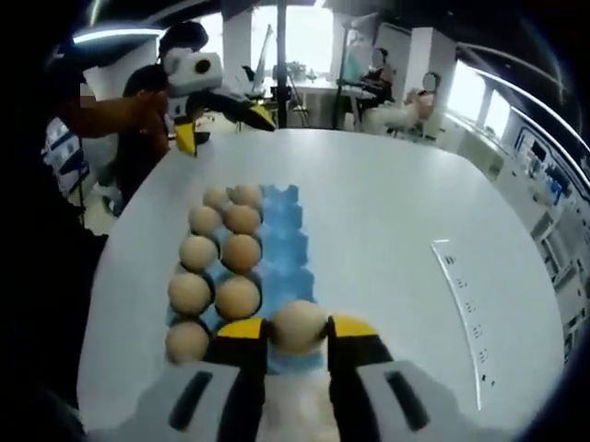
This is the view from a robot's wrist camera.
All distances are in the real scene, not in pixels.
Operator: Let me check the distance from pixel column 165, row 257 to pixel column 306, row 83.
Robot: ~2385 mm
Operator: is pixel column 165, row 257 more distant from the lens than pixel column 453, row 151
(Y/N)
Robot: N
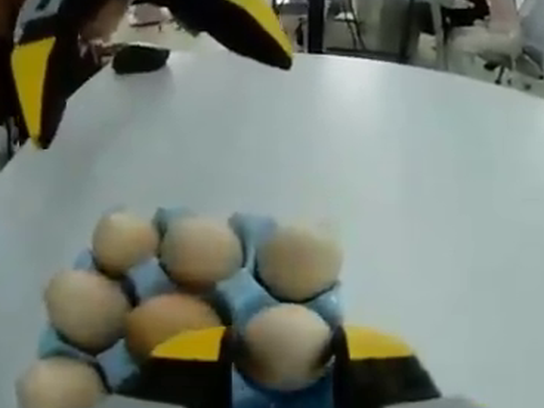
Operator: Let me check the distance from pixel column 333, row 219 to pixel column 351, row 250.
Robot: ~28 mm
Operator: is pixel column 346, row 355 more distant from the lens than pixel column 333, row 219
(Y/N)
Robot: N
